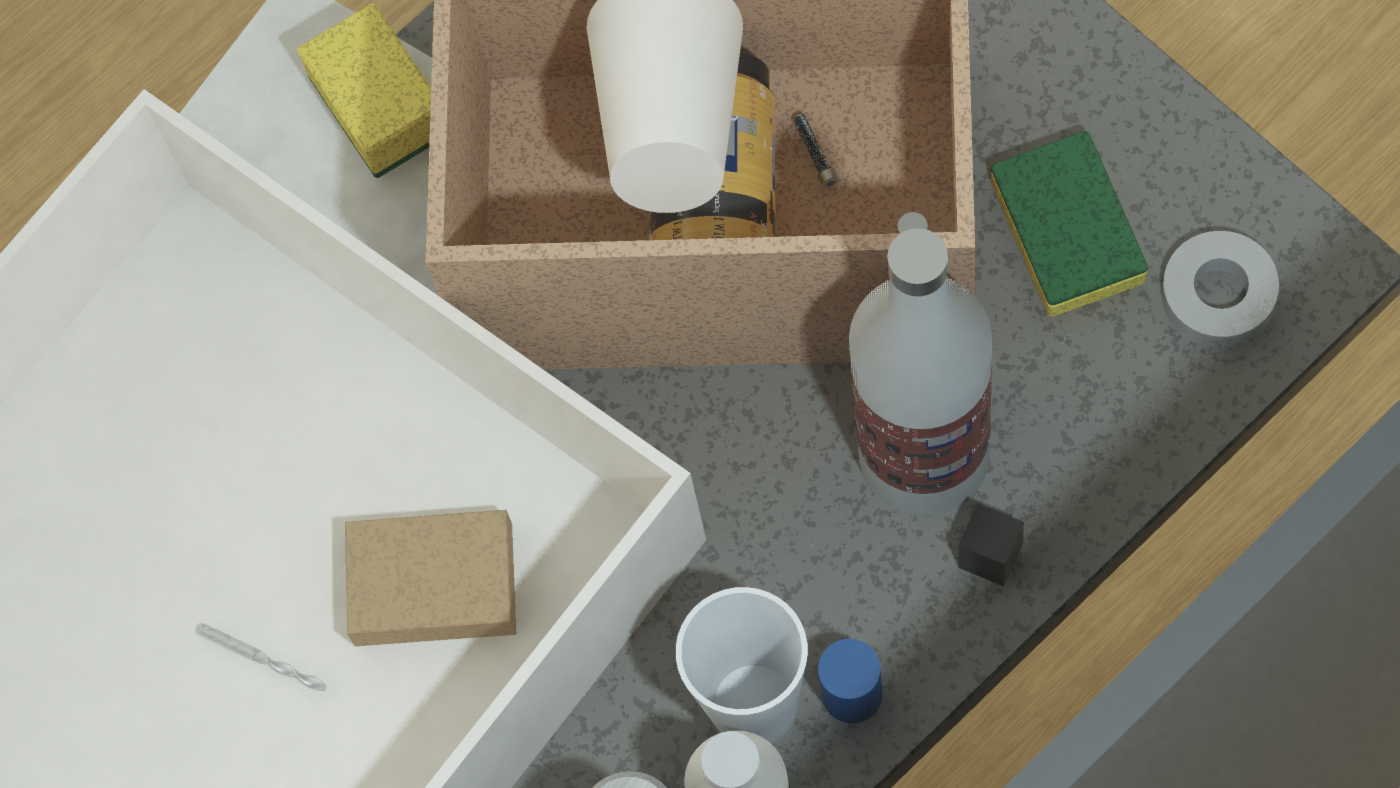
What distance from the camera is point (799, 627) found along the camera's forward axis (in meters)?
1.800

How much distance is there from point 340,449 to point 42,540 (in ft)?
0.600

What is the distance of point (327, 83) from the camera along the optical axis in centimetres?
201.4

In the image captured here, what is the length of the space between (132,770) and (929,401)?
0.518 metres

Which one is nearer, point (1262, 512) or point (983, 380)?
point (983, 380)

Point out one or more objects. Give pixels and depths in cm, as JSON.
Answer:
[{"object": "bolt", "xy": [816, 153], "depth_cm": 200.5}, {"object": "block", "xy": [990, 544], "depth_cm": 188.1}]

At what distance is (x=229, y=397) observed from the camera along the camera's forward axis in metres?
1.989

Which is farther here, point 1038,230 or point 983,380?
point 1038,230

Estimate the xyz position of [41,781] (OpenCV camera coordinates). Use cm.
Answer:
(-37.8, 22.2, 191.5)

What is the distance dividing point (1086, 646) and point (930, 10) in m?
0.980

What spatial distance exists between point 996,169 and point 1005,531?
0.232 metres

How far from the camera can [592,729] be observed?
190.5cm

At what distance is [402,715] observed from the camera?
191.3cm

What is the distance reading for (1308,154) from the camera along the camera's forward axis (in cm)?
295.7

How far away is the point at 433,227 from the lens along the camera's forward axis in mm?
1834

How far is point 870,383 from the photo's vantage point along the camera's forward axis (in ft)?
5.789

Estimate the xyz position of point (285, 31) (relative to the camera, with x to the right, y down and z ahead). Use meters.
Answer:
(-0.258, -0.225, 2.074)

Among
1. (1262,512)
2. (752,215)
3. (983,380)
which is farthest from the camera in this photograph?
(1262,512)
